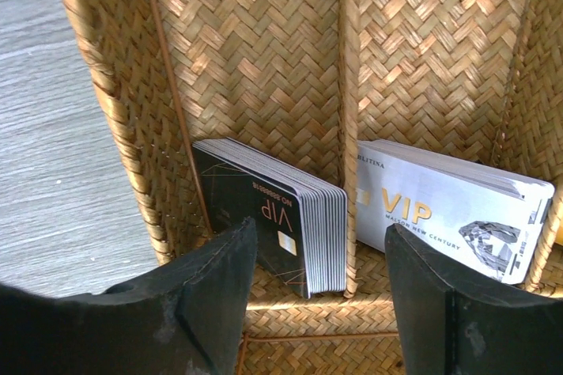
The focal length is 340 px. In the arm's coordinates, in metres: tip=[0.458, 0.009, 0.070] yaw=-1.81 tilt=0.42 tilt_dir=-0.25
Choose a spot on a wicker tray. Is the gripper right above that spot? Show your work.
Wicker tray: pixel (468, 76)
Spot straight below the gripper: (319, 224)
Error right in the image ≈ 0.075 m
Error up in the image ≈ 0.055 m
Image right, in the arm's axes = (cos(yaw), sin(yaw)) = (cos(-1.81), sin(-1.81)) = (-0.237, -0.972)
Image up, in the arm's axes = (-sin(yaw), cos(yaw)) = (0.972, -0.237)
Move = error right × image right + error up × image up = 0.075 × (-0.237, -0.972) + 0.055 × (0.972, -0.237) = (0.036, -0.086) m
New position = tip + move = (0.458, 0.009) + (0.036, -0.086) = (0.494, -0.077) m
Length of the move = √(0.036² + (-0.086)²) = 0.093 m
Lined up (within 0.02 m)? 0.093 ≥ 0.02, so no
